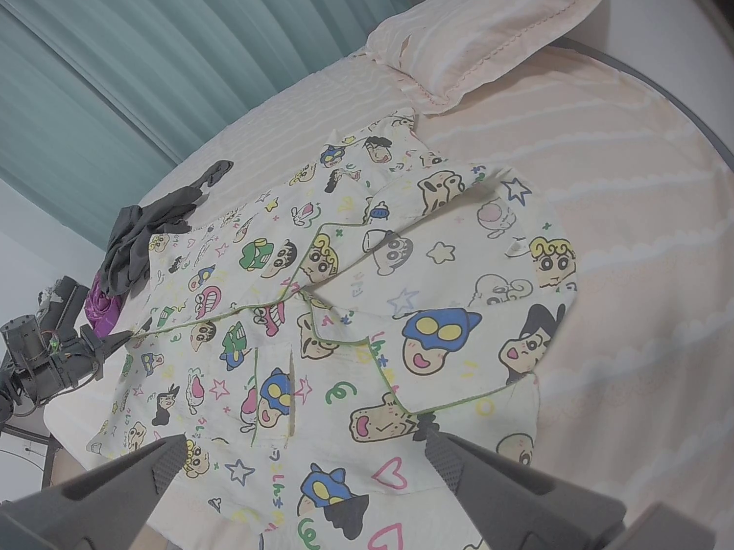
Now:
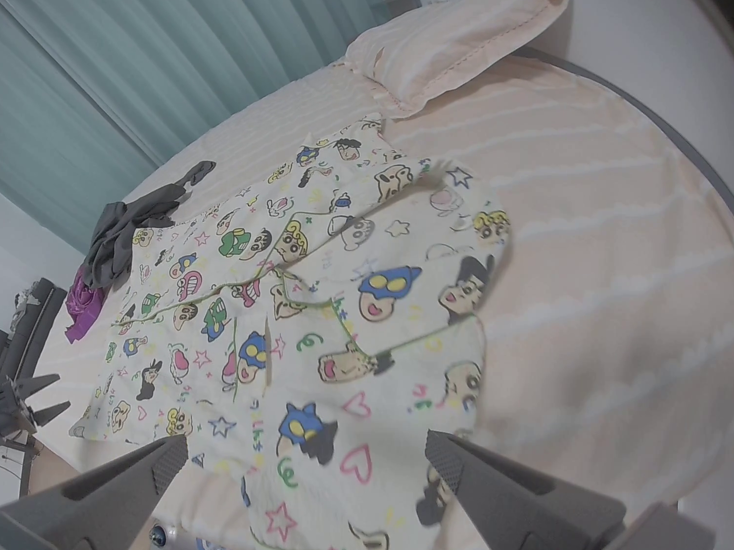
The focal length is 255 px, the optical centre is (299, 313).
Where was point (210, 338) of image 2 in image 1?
[229, 367]
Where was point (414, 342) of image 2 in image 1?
[463, 402]
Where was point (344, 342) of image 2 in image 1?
[381, 394]
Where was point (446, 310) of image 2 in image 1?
[506, 369]
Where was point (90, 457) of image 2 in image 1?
hidden
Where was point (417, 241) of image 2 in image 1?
[465, 270]
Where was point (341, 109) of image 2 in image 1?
[367, 103]
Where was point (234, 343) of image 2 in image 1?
[255, 377]
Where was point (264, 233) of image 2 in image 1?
[288, 246]
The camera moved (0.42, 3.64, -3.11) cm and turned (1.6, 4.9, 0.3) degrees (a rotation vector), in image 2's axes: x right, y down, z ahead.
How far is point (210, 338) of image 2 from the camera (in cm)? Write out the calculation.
Same point in image 1: (229, 367)
Lens distortion: small
Corrected for the turn = (229, 367) rotated by (-1.6, -4.9, -0.3) degrees = (205, 377)
Parallax in y = 377 - 338 = 39 px
Pixels from centre = 377 - 313 = 64 px
Depth = (focal length × move down - pixels from centre × move ahead) / parallax = (255 × 3.64 - 64 × (-3.11)) / 39 = (928.2 - (-199.04)) / 39 = 1127.24 / 39 = 28.9 cm
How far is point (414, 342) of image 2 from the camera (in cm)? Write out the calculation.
Same point in image 1: (463, 402)
Lens distortion: too large to triangulate
Depth ≈ 17.1 cm
